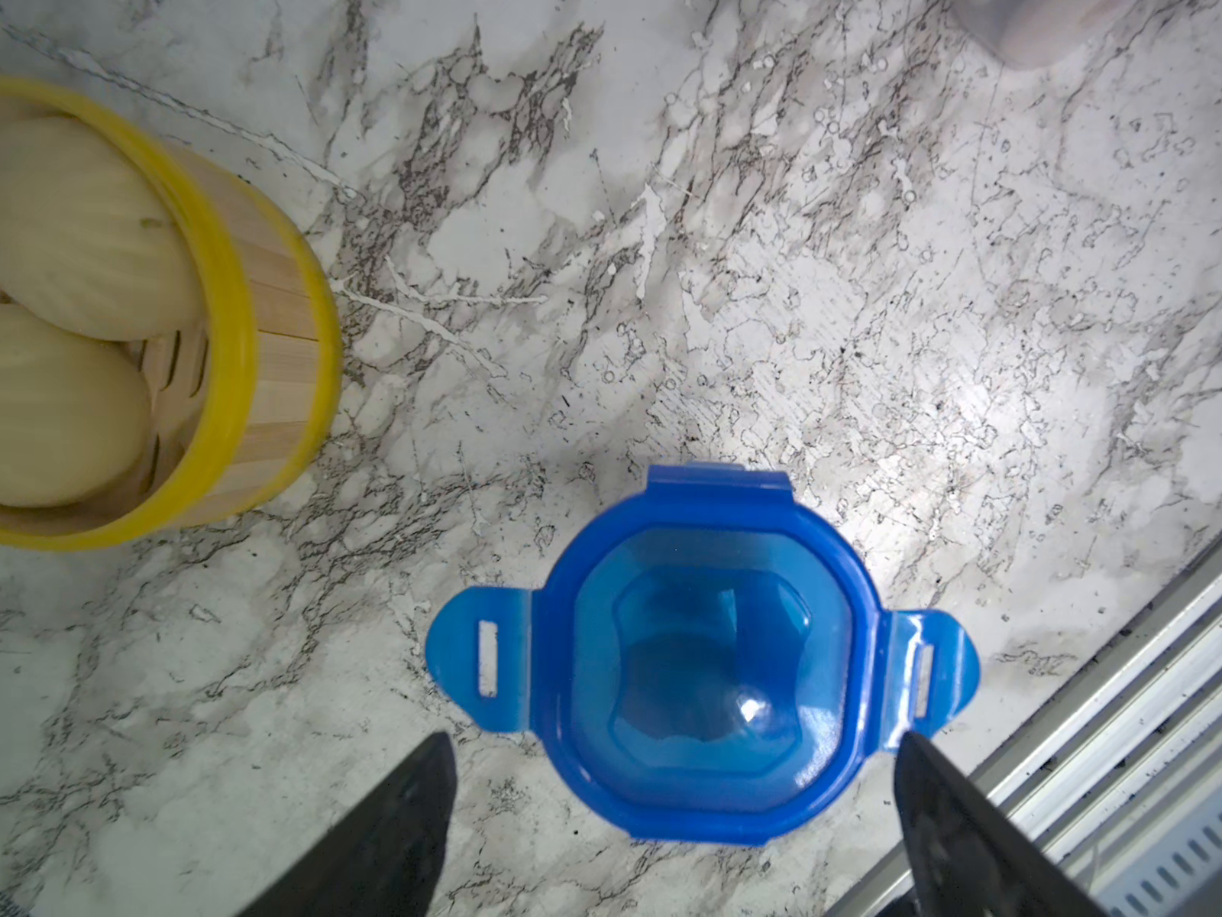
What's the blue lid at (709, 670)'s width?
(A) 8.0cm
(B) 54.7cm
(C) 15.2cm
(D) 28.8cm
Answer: A
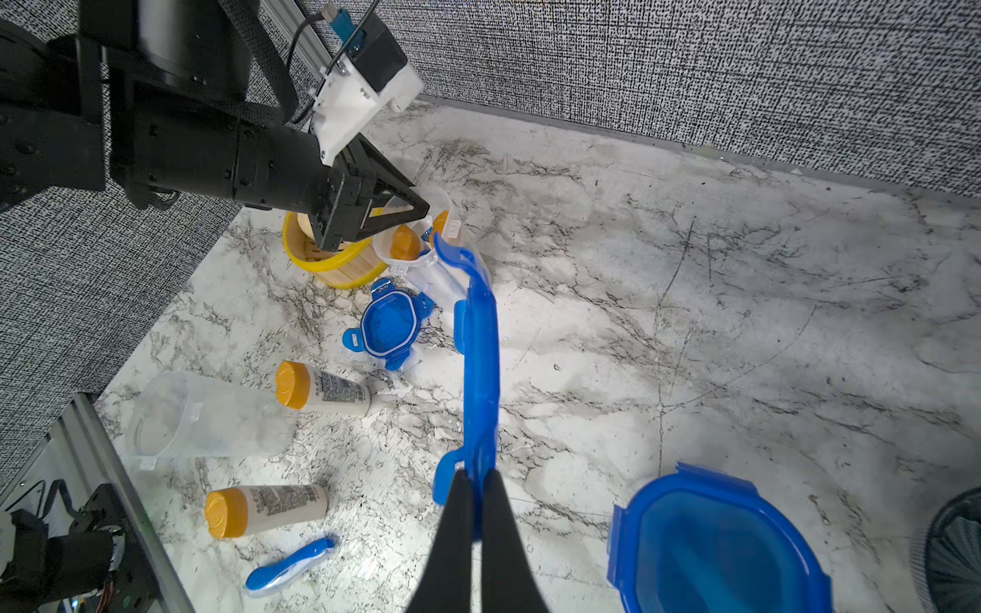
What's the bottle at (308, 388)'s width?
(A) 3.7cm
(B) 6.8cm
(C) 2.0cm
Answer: A
